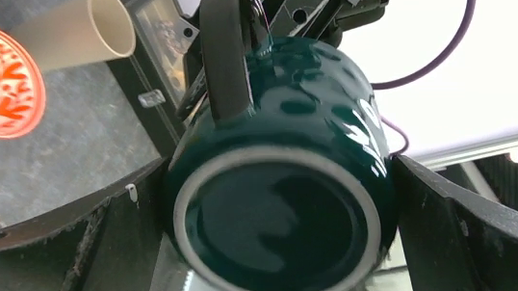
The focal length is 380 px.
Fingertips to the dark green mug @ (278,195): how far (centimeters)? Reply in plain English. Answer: Close to 3.3 centimetres.
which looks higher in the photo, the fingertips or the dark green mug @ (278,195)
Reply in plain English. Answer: The fingertips are higher in the photo.
